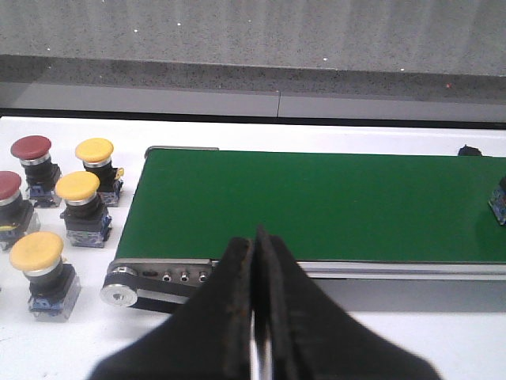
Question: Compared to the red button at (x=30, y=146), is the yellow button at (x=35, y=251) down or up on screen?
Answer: down

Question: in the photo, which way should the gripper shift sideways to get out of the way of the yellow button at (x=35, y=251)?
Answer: right

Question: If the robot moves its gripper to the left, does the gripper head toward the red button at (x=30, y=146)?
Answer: Yes

